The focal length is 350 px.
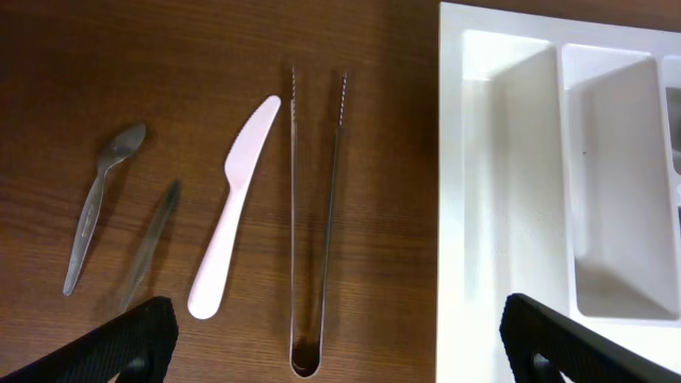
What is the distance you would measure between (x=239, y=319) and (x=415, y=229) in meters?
0.15

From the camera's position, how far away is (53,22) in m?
0.27

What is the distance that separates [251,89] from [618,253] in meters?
0.32

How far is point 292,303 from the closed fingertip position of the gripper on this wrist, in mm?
165

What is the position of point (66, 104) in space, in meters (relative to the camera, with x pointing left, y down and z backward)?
(0.207, -0.066, -0.257)

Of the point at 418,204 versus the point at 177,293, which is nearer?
the point at 177,293

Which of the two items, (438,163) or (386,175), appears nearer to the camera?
(438,163)

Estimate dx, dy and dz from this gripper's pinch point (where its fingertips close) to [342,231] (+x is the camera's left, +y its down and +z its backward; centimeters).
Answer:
(-0.2, -0.4, -16.8)

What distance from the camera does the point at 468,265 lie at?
0.27 m

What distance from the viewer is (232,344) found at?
240 millimetres

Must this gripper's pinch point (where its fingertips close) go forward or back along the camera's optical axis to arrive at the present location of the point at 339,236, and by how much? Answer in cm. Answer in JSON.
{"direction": "forward", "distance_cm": 16.7}

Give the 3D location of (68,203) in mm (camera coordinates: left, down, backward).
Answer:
(195, 8, -245)

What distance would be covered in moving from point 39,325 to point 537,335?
0.968 ft

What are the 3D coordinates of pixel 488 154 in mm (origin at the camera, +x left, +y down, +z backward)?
(-123, -31, -287)

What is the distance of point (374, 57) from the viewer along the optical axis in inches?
11.50

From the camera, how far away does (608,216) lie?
282 millimetres

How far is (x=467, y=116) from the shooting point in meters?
0.29

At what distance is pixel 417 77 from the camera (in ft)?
0.96

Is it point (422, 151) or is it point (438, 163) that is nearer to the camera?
point (438, 163)

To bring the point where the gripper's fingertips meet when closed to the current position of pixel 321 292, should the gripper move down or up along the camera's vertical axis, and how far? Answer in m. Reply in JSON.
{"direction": "down", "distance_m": 0.039}

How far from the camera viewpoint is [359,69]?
0.29m

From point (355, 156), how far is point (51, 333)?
244mm

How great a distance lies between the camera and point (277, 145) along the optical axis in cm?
26.9

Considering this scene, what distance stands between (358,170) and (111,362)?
21.8 centimetres

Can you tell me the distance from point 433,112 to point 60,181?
0.29 m
